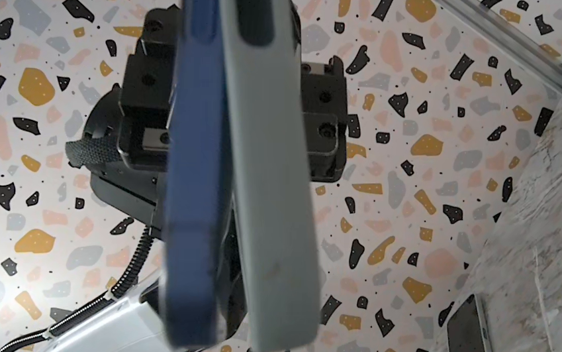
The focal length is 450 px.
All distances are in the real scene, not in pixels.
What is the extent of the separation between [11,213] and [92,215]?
130 millimetres

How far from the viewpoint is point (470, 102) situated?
0.83m

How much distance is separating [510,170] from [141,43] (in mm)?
781

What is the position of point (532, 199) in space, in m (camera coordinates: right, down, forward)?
(0.398, 0.035, 0.654)

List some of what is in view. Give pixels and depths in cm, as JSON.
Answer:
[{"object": "blue phone", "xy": [194, 134], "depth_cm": 7.3}]

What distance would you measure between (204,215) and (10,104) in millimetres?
918

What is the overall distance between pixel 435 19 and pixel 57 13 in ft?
2.27

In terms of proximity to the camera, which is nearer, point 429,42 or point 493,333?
point 493,333

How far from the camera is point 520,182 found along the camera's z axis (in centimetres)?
73.0

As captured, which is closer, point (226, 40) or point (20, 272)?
point (226, 40)

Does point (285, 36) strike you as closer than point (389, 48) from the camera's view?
Yes

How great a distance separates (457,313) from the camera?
65.4cm

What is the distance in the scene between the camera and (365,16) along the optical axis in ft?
2.83

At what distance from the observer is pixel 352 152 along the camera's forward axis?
83.1 cm

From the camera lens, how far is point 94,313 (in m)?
0.39

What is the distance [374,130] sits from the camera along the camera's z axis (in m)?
0.83

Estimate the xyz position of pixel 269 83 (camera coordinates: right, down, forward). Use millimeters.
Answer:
(-1, -13, 70)

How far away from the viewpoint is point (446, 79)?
2.762 feet
